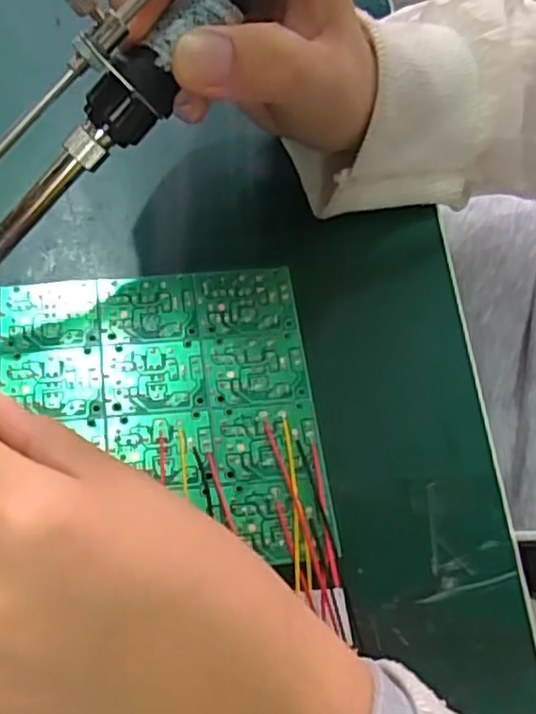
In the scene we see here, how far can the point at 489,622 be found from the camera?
0.751ft

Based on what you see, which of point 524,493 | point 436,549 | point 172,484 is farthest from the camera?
point 524,493

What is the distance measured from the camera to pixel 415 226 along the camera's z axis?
0.283m

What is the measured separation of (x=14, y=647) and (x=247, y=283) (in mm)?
146

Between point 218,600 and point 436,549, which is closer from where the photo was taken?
point 218,600

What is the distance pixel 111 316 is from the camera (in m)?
0.229

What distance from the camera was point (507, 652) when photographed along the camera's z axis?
22.7 cm

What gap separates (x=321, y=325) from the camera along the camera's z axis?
0.838 feet

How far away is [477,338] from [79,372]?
27.7 cm

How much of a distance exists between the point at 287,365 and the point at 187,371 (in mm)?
35

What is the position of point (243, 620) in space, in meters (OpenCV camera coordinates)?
(-0.007, 0.060, 0.155)

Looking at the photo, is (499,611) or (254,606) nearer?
(254,606)

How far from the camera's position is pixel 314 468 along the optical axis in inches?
8.77

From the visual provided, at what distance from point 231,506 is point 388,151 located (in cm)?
14.0

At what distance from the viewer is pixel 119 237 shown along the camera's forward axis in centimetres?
25.8

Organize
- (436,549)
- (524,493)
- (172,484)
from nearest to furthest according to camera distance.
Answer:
(172,484)
(436,549)
(524,493)

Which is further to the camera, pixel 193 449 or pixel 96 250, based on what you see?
pixel 96 250

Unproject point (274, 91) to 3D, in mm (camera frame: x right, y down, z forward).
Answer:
(0, -71, 179)

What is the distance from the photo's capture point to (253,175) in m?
0.270

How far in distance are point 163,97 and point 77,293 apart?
7.9 centimetres

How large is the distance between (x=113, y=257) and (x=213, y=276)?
0.145ft

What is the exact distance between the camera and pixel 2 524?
0.139m

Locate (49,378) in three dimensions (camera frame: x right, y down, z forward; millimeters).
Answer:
(-75, 7, 217)
